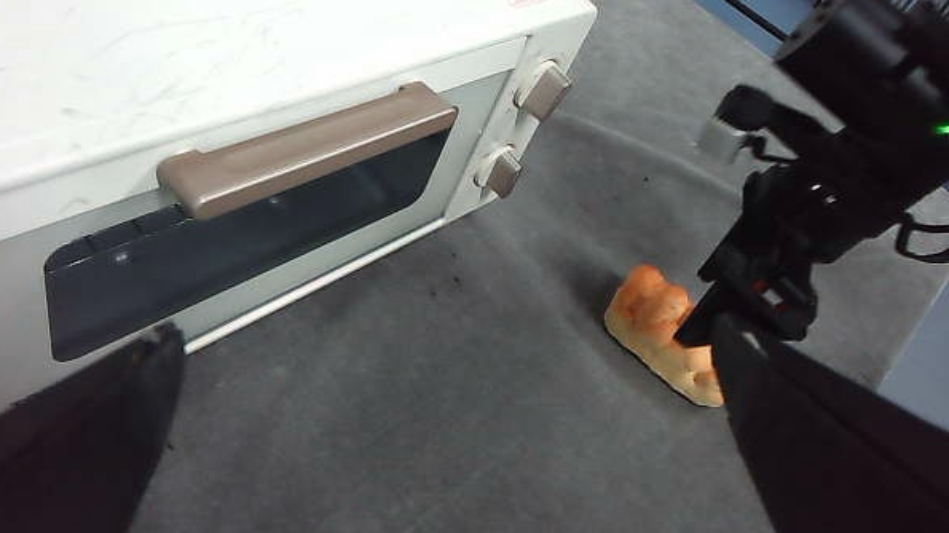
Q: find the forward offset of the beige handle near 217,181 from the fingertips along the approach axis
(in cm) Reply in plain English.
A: The approach depth from the fingertips to the beige handle near 217,181 is about 14.8 cm.
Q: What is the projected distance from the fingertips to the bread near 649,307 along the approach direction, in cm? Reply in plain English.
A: The forward offset of the bread near 649,307 from the gripper's fingertips along the approach axis is 34.0 cm.
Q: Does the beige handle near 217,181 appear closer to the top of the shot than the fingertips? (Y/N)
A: Y.
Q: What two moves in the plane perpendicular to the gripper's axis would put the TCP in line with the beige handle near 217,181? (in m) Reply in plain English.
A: Aligning the claw with the beige handle near 217,181 in the gripper's own frame takes 0.089 m to the left and 0.030 m down.
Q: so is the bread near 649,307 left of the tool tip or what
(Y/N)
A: N
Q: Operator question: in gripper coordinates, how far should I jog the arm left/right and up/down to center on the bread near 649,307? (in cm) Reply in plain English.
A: Aligning the claw with the bread near 649,307 in the gripper's own frame takes 14.0 cm to the right and 20.3 cm down.
